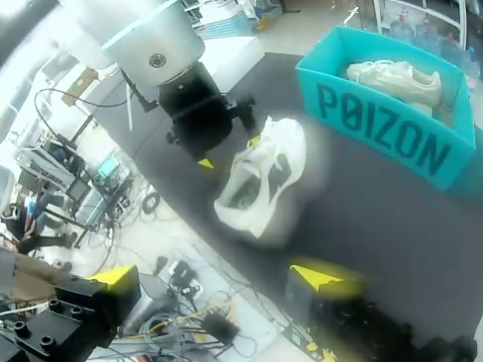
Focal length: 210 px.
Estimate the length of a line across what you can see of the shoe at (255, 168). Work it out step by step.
Actual span ≈ 12.4 cm
Edges: (235, 155), (285, 189)
Span in the image = √((285 - 235)² + (189 - 155)²) = 60 px
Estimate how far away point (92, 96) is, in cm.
203.0
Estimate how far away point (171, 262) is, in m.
1.274
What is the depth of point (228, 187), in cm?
41.4
